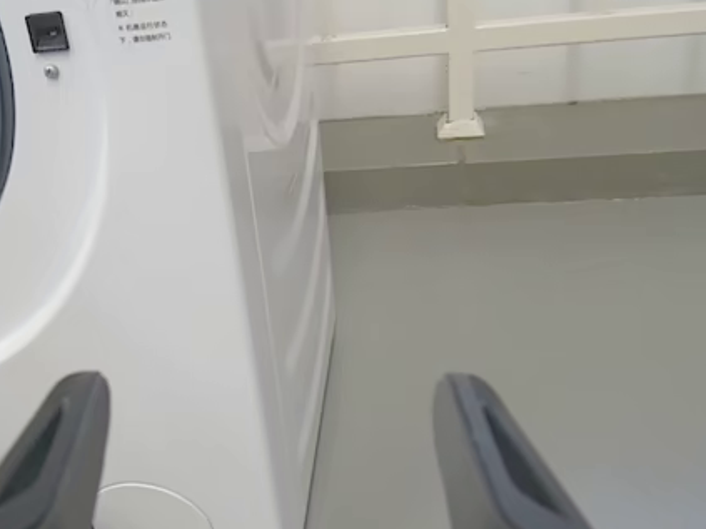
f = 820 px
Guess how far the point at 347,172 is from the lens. 47.6 inches
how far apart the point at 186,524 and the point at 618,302 23.0 inches
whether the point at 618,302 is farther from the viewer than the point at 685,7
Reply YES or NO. NO
